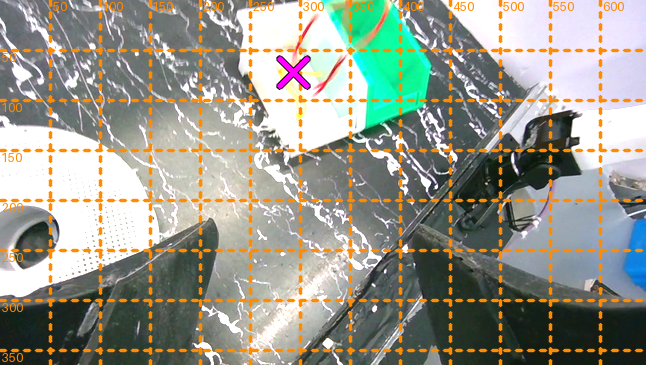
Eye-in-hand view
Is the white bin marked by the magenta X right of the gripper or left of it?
Left.

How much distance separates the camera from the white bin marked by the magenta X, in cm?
48.7cm.

